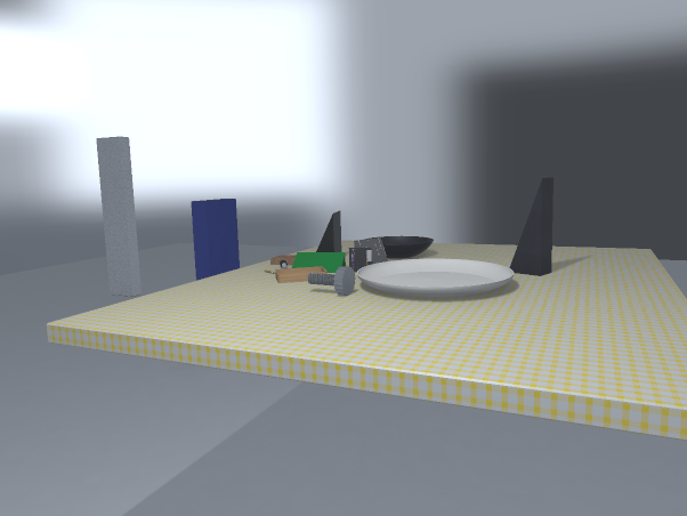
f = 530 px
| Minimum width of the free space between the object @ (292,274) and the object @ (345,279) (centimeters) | 9 |
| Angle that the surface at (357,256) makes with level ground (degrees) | 90 |
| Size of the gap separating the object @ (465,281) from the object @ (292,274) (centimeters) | 7 |
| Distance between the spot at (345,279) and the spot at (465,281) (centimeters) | 23 |
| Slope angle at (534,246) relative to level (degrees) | 90 |
